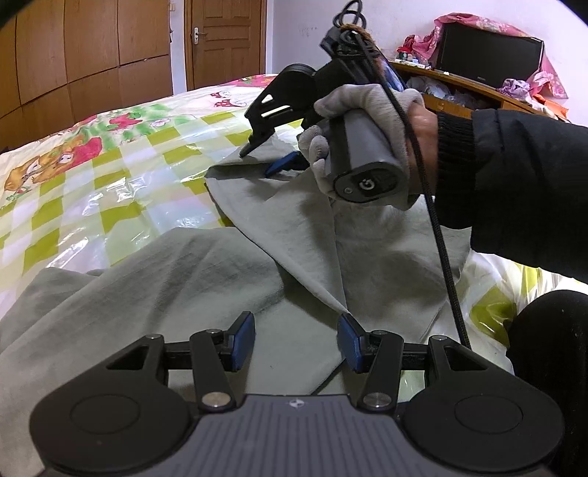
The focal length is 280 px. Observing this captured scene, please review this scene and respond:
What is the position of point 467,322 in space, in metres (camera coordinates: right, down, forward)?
(0.129, 0.050, 0.172)

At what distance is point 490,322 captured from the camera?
0.582ft

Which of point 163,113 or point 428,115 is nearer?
point 428,115

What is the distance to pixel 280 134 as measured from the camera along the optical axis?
41.1 centimetres

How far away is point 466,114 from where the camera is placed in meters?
0.923

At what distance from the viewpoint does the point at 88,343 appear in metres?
0.124

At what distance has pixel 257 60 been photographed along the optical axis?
2.402 metres

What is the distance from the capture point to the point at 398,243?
212mm

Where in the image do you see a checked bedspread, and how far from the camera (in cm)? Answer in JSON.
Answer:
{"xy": [110, 184], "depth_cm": 29.9}

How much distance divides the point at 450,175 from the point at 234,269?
0.485 feet

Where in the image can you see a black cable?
(441, 239)

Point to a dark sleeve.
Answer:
(522, 184)

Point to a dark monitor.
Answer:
[489,55]

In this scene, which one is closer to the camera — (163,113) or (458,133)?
(458,133)

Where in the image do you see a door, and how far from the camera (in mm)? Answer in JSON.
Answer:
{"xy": [224, 40], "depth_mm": 2057}

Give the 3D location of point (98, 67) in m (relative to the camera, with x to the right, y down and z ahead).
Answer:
(-1.406, -1.342, 1.212)

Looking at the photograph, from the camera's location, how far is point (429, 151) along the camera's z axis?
142mm

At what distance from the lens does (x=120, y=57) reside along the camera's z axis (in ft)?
4.181

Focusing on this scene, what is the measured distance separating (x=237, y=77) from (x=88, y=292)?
9.873 feet

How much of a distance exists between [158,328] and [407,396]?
0.146 metres

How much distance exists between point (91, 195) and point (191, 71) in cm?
260.4

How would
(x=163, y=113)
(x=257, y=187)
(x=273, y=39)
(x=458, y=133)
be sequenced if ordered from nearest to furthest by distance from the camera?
(x=458, y=133), (x=257, y=187), (x=163, y=113), (x=273, y=39)
